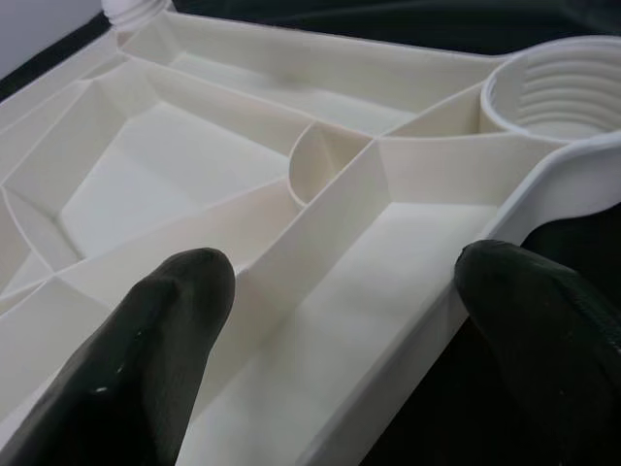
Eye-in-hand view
Query: depth of the spot at pixel (409, 329)
Give it in millimeters. Reply in plain English.
Result: It's about 95 millimetres away.
Query: Say the depth of the spot at pixel (256, 341). Give it in millimeters. Reply in plain English.
Result: Somewhere near 128 millimetres.
Query: If you measured straight from the spot at pixel (256, 341) to the spot at pixel (409, 329) with a ruler, what would you get? Give it in millimeters. Reply in plain English.
Result: roughly 55 millimetres
Query: Quick check: how far is the spot at pixel (250, 428) from the spot at pixel (74, 207)? Give it in millimeters. Reply in plain English.
Result: Close to 183 millimetres.
Query: How far does the spot at pixel (250, 428) lie from the point of view of this shot? Give it in millimeters. Reply in plain English.
Result: About 113 millimetres.
Query: I'd like the distance from the camera to the spot at pixel (487, 142). Give it in millimeters. Reply in plain English.
Result: I'd say 118 millimetres.
